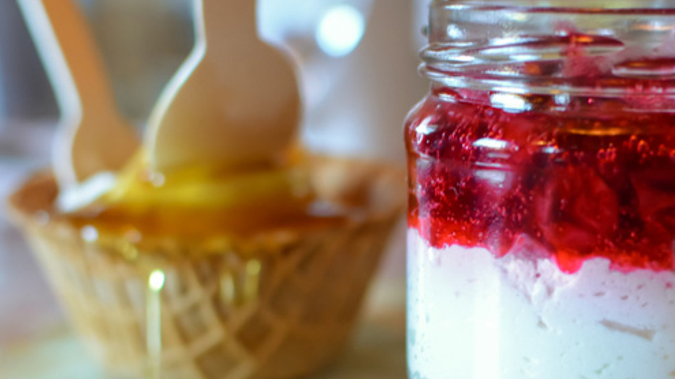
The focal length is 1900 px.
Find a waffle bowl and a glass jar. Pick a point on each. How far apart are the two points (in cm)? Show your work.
Waffle bowl: at (222, 284), depth ≈ 42.7 cm
Glass jar: at (611, 276), depth ≈ 32.0 cm
Gap across the image ≈ 7.6 cm
Depth gap = 42.7 - 32.0 = 10.7 cm
Distance = sqrt(gap across the image^2 + depth gap^2) = sqrt(7.6^2 + 10.7^2) = 13.1 cm
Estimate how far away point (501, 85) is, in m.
0.327
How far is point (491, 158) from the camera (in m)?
0.324
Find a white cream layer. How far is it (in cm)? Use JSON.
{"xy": [607, 338], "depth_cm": 32.3}
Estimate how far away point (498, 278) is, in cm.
32.7
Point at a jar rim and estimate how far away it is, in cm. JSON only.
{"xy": [619, 47], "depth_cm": 31.6}
